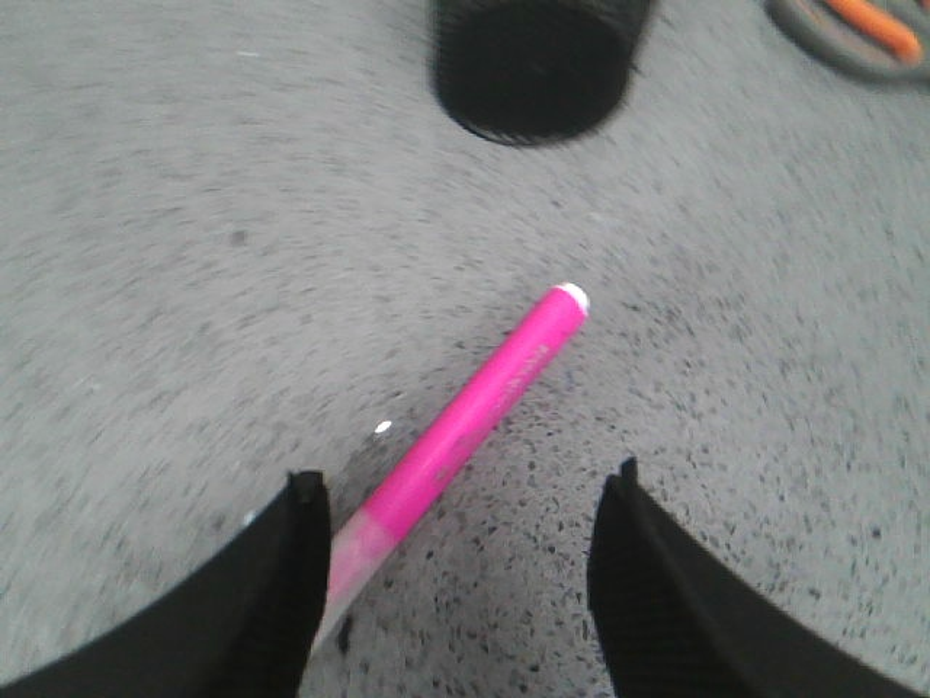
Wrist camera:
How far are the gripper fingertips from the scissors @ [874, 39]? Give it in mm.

289 mm away.

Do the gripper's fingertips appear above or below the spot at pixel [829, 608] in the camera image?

In the camera image, the gripper's fingertips are above the spot at pixel [829, 608].

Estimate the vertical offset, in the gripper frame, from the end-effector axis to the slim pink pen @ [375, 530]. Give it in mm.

It's 55 mm down in the gripper's frame.

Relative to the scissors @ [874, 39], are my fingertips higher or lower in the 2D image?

The fingertips are lower in the 2D image.

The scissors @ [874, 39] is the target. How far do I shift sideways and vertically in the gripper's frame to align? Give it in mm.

Move the gripper 172 mm right and 76 mm up.

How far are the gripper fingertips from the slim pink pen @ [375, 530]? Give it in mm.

94 mm away.

